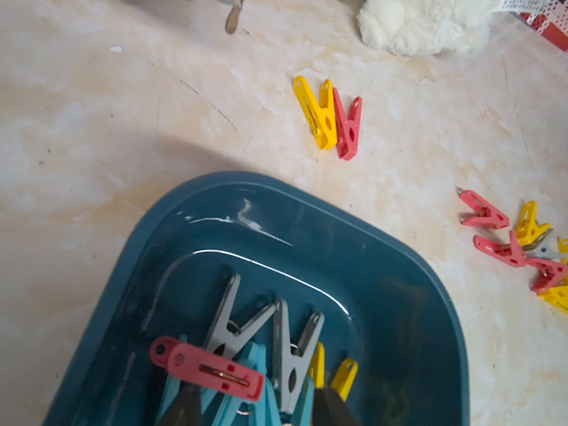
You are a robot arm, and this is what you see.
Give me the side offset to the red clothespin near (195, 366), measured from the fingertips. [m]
left: 0.025 metres

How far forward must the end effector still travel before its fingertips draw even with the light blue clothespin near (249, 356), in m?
0.051 metres

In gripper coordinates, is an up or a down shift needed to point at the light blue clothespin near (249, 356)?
down

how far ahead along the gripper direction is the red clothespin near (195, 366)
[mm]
26 millimetres

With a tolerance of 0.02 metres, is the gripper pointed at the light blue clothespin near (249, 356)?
no

